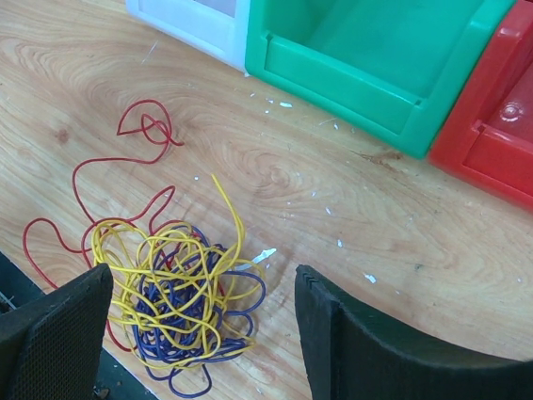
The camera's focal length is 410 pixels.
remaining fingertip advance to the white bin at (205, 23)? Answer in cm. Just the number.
18.6
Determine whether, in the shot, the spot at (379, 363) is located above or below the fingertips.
below
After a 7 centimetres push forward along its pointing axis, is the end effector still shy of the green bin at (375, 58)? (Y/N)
Y
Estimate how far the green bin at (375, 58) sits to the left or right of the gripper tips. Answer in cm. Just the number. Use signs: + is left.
-10.2
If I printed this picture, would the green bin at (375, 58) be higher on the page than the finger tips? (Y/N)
Y
